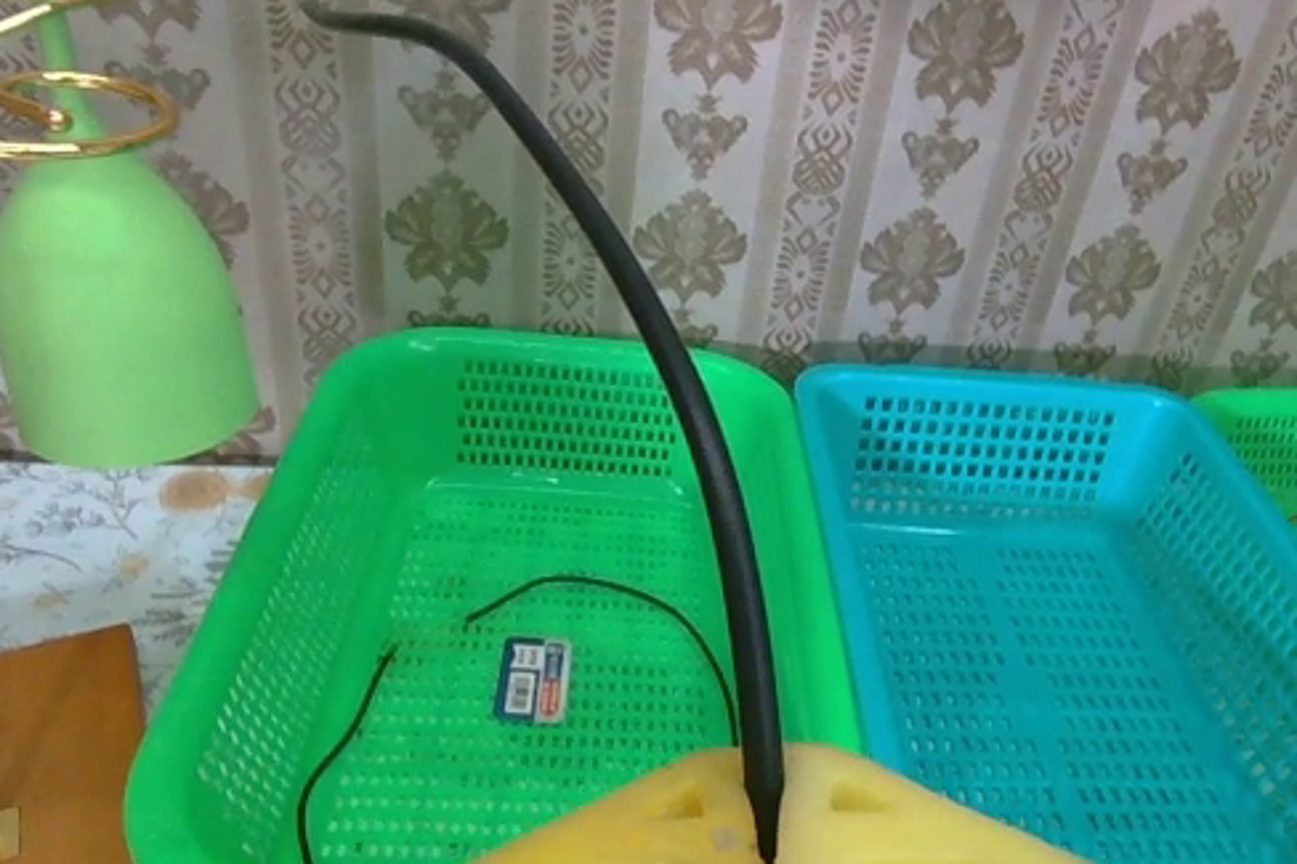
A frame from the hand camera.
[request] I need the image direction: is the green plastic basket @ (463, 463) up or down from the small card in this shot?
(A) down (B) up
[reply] B
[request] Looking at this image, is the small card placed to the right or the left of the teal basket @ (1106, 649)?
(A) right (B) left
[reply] B
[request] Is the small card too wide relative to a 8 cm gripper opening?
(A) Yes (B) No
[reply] B
